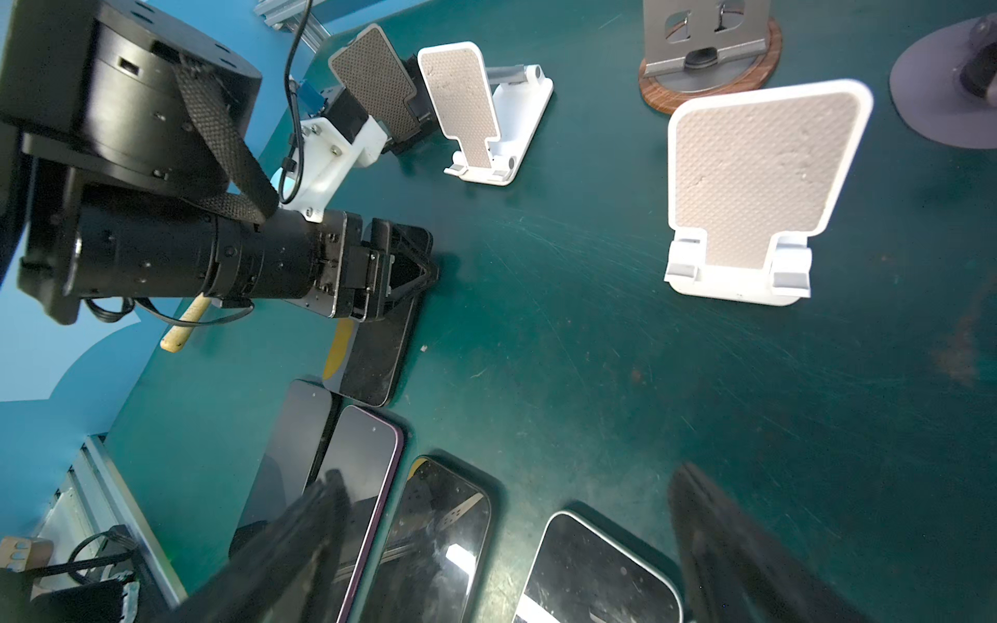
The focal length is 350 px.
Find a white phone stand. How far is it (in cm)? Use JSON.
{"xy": [759, 148], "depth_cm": 14.6}
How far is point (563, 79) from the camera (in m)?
0.333
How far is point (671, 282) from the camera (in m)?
0.208
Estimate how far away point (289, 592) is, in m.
0.076
